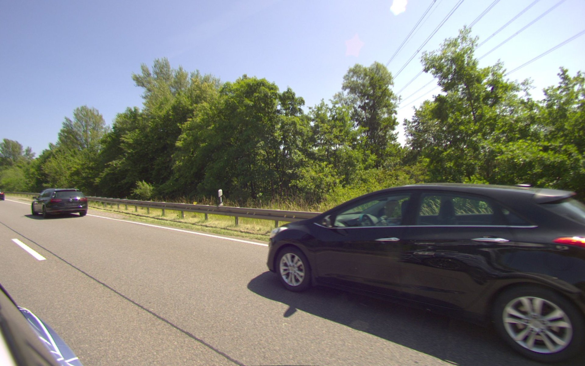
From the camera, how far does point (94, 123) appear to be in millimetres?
69882

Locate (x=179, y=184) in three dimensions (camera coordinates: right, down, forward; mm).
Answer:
(-8833, 222, 24830)

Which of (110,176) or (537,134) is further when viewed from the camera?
(110,176)

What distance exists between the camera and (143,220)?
539 inches

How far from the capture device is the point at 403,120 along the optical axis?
22399 mm

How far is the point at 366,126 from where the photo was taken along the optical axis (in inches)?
953

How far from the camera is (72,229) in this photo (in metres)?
11.1

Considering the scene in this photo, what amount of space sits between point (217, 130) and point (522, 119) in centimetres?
1787

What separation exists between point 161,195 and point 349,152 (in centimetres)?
1785

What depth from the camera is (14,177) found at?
7683 cm

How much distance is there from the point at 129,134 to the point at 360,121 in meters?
26.0

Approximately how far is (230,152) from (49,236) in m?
12.0

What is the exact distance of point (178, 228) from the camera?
1107 cm

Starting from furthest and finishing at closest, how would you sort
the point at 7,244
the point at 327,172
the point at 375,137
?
the point at 375,137 → the point at 327,172 → the point at 7,244

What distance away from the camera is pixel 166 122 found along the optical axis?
99.7ft

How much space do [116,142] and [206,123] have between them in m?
20.0

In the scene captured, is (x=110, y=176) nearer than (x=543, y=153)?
No

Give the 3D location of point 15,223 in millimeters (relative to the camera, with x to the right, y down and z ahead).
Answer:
(-12251, 1791, 13669)

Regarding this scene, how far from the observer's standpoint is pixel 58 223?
13.4 m

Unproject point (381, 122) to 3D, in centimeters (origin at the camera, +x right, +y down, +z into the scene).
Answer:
(755, -467, 2457)

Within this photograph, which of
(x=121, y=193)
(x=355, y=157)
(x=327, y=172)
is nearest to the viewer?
(x=327, y=172)

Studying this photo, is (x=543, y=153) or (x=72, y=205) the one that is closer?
(x=543, y=153)

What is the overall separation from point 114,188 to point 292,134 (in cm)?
2305
